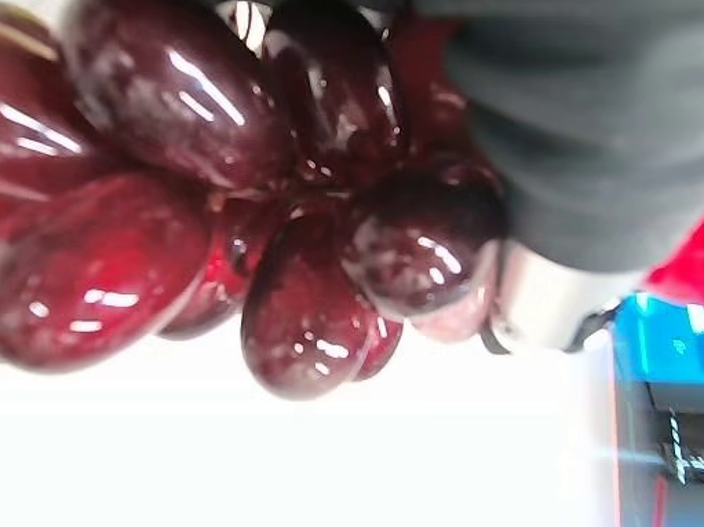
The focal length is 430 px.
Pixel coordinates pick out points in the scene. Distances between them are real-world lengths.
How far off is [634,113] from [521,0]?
24 millimetres

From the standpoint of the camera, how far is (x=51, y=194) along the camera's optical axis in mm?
83

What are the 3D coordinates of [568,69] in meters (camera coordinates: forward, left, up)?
(0.067, -0.033, 0.029)

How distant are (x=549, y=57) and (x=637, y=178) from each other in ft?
0.08

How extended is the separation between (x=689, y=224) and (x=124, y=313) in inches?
4.28

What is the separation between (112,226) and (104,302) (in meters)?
0.01

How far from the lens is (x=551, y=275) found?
0.336 ft

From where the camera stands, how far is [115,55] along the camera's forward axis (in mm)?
75

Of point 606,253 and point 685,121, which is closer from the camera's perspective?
point 685,121

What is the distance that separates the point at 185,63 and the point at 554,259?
8.5cm

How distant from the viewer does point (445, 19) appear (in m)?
0.09

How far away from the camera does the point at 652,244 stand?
89mm

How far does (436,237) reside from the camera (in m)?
0.09

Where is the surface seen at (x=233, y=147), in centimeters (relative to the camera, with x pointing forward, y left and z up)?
(8.2, 2.2, 2.2)

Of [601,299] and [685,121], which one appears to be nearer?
[685,121]

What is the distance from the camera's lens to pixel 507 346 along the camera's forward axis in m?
0.14

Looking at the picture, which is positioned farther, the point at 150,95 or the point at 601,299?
the point at 601,299

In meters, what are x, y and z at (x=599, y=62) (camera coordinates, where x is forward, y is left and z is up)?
(0.063, -0.036, 0.029)

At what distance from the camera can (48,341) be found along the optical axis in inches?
2.85

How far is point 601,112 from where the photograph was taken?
67 millimetres

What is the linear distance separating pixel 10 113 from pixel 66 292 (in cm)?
3.3
